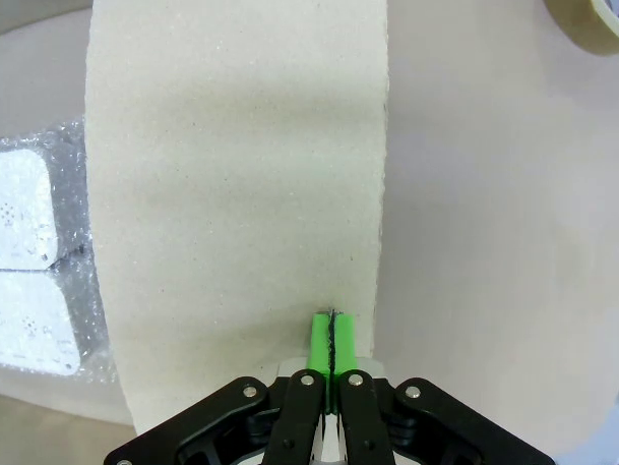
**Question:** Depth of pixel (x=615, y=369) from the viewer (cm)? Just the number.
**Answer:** 29.1

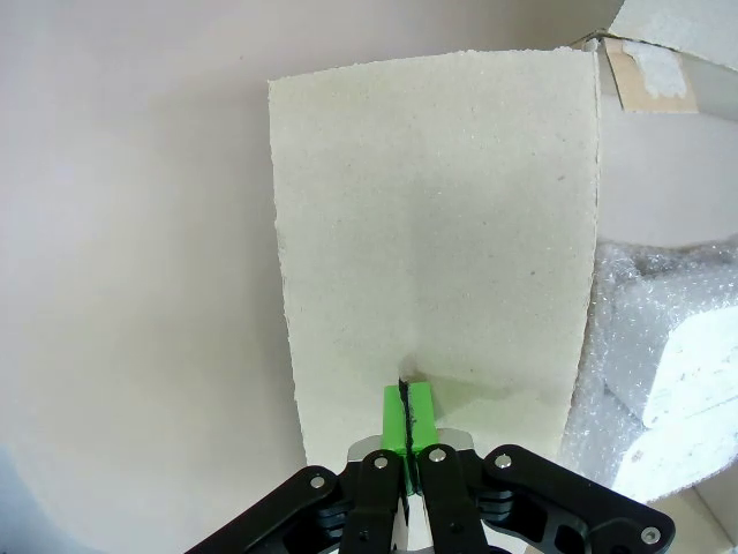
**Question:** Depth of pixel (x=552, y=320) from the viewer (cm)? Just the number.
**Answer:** 12.5

